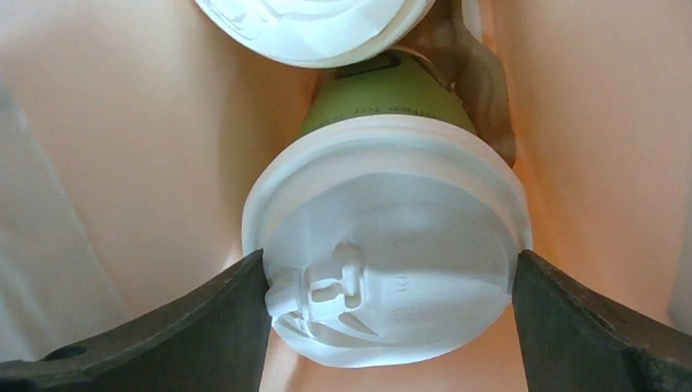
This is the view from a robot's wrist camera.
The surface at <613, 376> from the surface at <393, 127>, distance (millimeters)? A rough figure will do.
About 74 millimetres.
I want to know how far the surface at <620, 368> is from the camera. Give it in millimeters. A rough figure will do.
About 72 millimetres.
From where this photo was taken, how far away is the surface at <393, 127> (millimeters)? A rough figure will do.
About 123 millimetres.
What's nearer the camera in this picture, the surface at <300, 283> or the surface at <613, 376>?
The surface at <613, 376>.
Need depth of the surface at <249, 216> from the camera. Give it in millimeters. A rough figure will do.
About 140 millimetres.
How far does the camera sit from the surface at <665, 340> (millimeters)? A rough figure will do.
About 74 millimetres.
